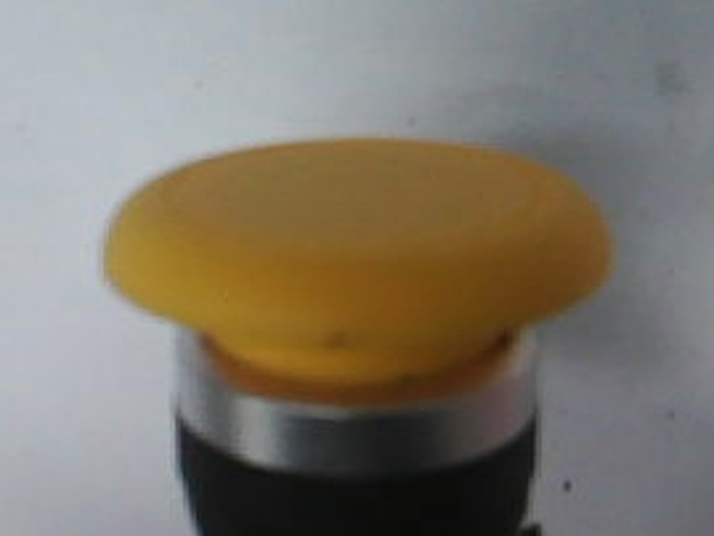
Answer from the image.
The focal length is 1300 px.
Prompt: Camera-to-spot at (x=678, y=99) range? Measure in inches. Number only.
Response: 6.7

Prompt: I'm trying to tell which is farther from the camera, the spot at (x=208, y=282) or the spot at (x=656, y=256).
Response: spot at (x=656, y=256)

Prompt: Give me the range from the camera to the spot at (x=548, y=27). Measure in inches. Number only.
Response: 6.7

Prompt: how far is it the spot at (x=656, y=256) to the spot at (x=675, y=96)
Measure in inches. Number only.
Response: 0.8

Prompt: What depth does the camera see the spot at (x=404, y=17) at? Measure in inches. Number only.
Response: 6.8

